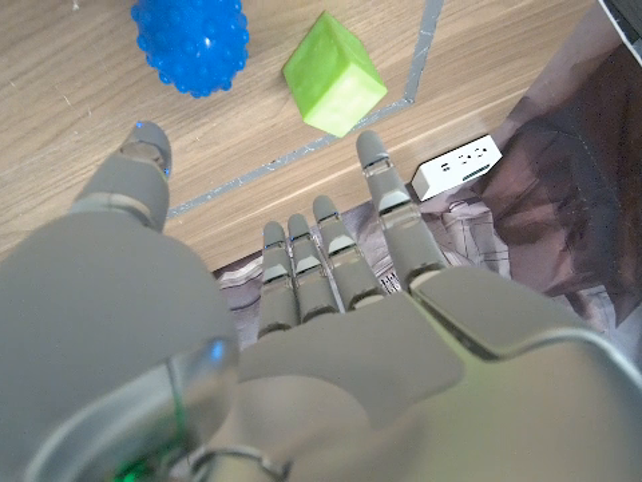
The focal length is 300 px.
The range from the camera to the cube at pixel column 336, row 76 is 22 cm.
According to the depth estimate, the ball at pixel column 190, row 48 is 15 cm from the camera.
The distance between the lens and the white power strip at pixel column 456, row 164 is 56 cm.
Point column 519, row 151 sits 62 cm from the camera.
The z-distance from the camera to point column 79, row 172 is 26 cm.
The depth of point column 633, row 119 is 56 cm.
